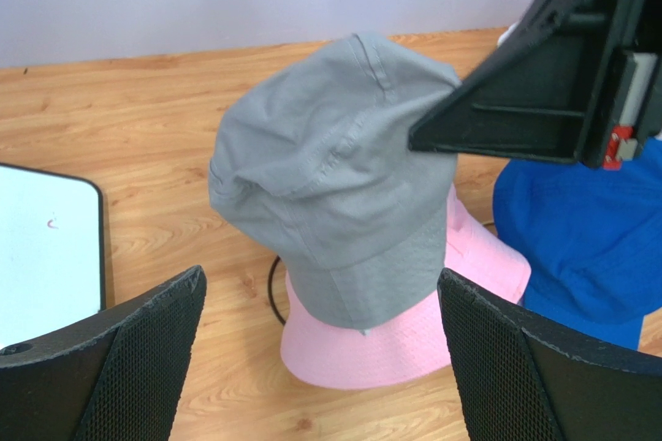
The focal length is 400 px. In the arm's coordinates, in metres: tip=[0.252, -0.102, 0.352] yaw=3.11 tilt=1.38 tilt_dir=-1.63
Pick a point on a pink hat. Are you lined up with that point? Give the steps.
Pink hat: at (406, 356)
Where the gripper would land if lowered vertically: (281, 388)
Gap right in the image ≈ 0.097 m
Gap up in the image ≈ 0.010 m
Image right, in the arm's axes = (cos(yaw), sin(yaw)) = (cos(3.11), sin(3.11)) = (-1.000, 0.032)
Image up, in the arm's axes = (-sin(yaw), cos(yaw)) = (-0.032, -1.000)
Move = gap right · image right + gap up · image up = 0.097 · (-1.000, 0.032) + 0.010 · (-0.032, -1.000) = (-0.097, -0.007) m
Target = tip + move = (0.252, -0.102) + (-0.097, -0.007) = (0.155, -0.109) m
Length of the move = √((-0.097)² + (-0.007)²) = 0.097 m
Lined up (within 0.02 m)? 0.097 ≥ 0.02, so no
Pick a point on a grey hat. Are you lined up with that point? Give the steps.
Grey hat: at (324, 188)
Where the gripper would land if lowered vertically: (281, 388)
Gap right in the image ≈ 0.006 m
Gap up in the image ≈ 0.063 m
Image right, in the arm's axes = (cos(yaw), sin(yaw)) = (cos(3.11), sin(3.11)) = (-1.000, 0.032)
Image up, in the arm's axes = (-sin(yaw), cos(yaw)) = (-0.032, -1.000)
Move = gap right · image right + gap up · image up = 0.006 · (-1.000, 0.032) + 0.063 · (-0.032, -1.000) = (-0.008, -0.063) m
Target = tip + move = (0.252, -0.102) + (-0.008, -0.063) = (0.244, -0.165) m
Length of the move = √((-0.008)² + (-0.063)²) = 0.064 m
Lined up (within 0.02 m)? 0.064 ≥ 0.02, so no
